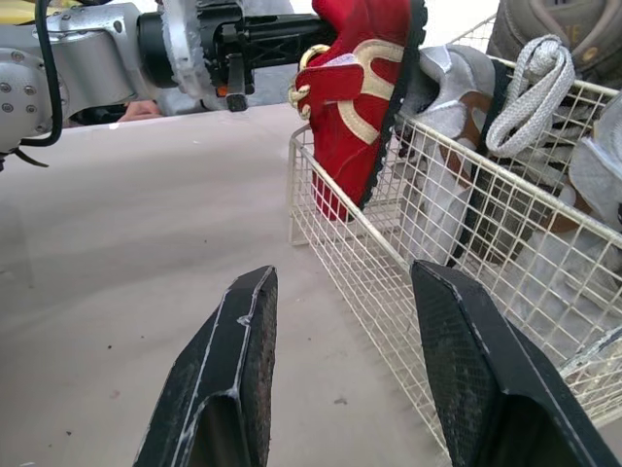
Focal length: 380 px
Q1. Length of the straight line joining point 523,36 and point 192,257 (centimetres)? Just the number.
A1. 29.8

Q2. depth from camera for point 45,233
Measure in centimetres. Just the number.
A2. 34.7

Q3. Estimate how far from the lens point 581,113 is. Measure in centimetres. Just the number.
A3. 22.4

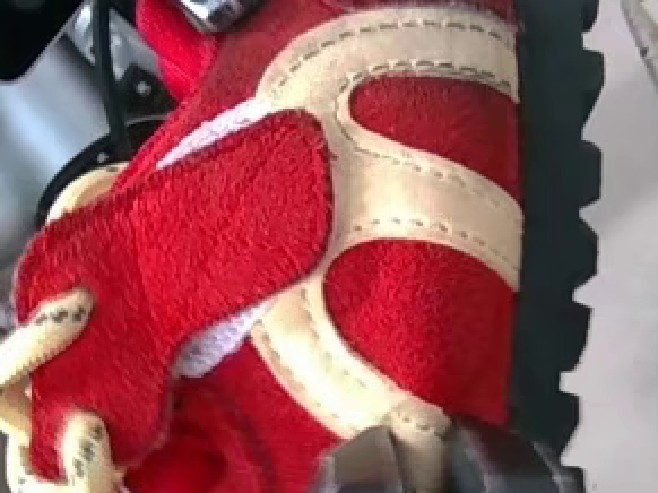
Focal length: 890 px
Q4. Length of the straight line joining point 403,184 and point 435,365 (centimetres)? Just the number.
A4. 2.4

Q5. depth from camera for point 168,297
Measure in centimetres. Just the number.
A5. 11.6

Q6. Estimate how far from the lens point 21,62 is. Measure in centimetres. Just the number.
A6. 21.9

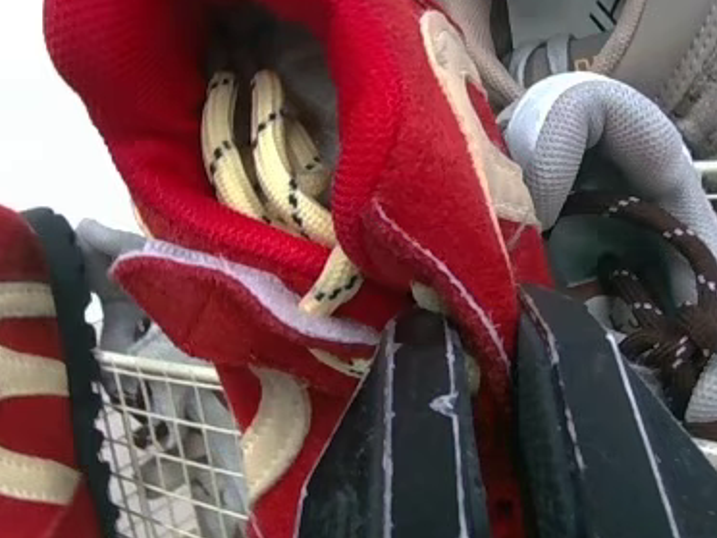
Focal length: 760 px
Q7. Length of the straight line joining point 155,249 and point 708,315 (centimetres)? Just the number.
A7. 10.2

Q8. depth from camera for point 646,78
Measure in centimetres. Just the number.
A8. 18.0

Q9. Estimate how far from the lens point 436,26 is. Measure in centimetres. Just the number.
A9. 9.9

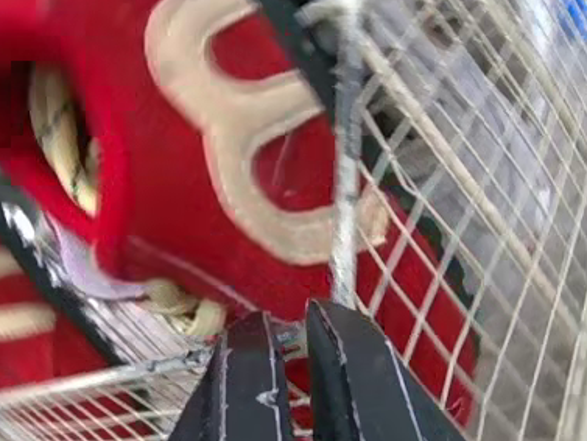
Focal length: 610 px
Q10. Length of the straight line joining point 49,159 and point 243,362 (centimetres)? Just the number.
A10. 7.5

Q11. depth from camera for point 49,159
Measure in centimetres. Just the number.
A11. 12.6

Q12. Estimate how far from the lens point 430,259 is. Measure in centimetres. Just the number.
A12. 12.8

